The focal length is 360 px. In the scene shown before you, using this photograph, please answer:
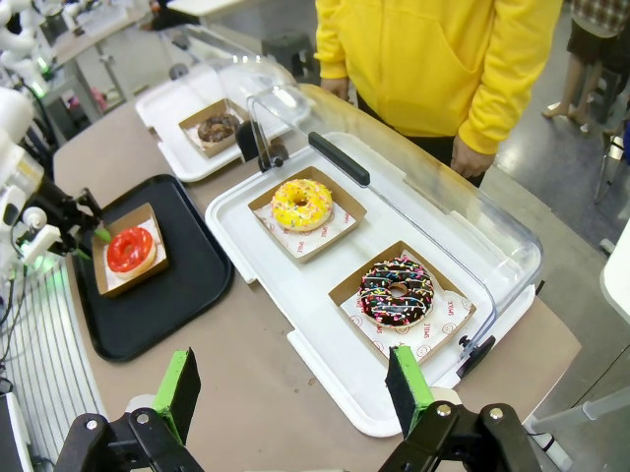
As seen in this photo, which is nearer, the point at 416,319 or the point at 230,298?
the point at 416,319

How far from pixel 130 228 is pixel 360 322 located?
406 millimetres

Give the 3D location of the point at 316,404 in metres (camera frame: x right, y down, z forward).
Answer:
(0.001, 0.194, 0.398)

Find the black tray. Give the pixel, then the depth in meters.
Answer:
(188, 285), 0.520 meters

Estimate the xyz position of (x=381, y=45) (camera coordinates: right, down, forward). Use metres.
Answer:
(0.113, -0.340, 0.543)

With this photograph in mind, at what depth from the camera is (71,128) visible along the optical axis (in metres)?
2.34

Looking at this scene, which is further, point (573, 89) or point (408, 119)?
point (573, 89)

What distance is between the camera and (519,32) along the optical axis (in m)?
0.38

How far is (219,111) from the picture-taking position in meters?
0.77

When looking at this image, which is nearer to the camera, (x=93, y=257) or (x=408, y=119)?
(x=93, y=257)

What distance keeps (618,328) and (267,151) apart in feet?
5.28

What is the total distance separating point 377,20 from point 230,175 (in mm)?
387

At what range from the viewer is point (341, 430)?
37.6 cm

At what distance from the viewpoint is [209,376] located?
0.43 metres

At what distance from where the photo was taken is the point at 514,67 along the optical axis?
42.6 cm

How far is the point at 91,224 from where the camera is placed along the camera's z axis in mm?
534

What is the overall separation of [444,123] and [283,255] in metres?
0.39

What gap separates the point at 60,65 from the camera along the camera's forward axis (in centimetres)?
157.6
